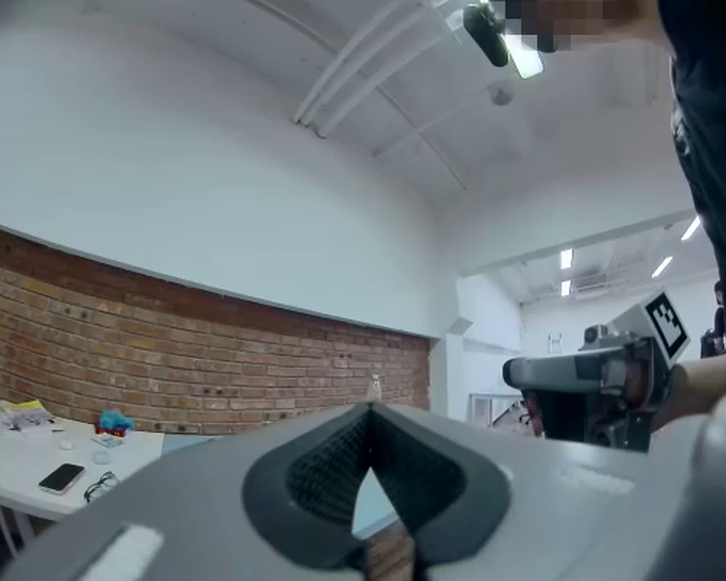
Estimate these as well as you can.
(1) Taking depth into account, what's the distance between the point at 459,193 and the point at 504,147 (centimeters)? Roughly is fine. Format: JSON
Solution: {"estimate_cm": 71}
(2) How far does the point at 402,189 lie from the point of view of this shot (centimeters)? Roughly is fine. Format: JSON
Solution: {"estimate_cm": 216}
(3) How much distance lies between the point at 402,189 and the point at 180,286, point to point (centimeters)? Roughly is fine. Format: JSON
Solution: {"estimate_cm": 208}
